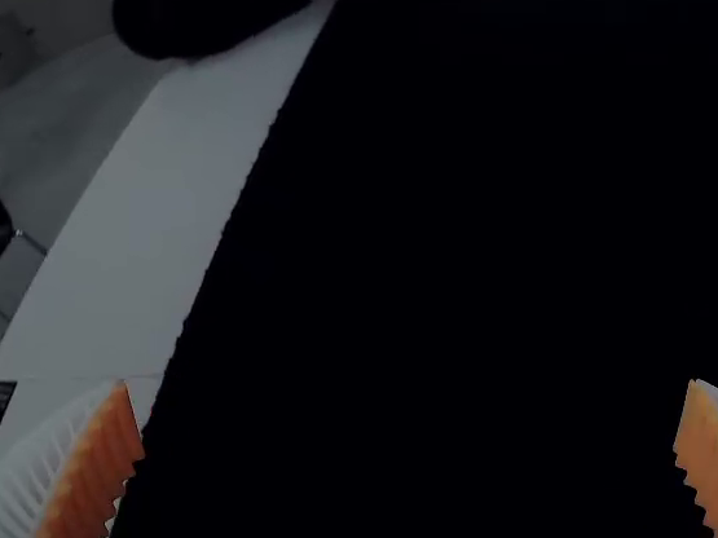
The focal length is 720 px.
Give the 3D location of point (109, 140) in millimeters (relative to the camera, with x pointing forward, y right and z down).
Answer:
(2641, -1010, -516)

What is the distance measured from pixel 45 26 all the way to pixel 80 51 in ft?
1.126

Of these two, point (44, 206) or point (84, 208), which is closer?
point (84, 208)

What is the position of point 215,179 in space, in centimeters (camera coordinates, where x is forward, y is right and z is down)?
(53.7, -11.2, -6.9)

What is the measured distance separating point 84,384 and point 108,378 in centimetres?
2.0

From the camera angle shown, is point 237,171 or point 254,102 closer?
point 237,171

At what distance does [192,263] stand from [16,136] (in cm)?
329.3

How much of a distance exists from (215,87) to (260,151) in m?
0.197

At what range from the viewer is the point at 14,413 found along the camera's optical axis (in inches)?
16.59

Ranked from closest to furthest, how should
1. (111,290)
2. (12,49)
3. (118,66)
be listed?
(111,290)
(118,66)
(12,49)

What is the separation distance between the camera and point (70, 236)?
562 mm

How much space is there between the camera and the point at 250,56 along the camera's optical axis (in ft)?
2.316

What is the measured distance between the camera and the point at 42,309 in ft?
1.630

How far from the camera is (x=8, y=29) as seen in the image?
12.416 ft

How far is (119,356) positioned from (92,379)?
0.025 metres

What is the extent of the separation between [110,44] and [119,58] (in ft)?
1.292

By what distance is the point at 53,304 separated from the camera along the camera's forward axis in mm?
496

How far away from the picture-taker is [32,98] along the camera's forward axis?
11.688ft

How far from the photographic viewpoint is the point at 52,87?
3.565 m

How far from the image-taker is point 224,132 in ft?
1.935

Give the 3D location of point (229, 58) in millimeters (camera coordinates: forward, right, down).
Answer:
(720, -141, -224)

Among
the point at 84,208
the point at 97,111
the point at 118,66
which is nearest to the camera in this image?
the point at 84,208
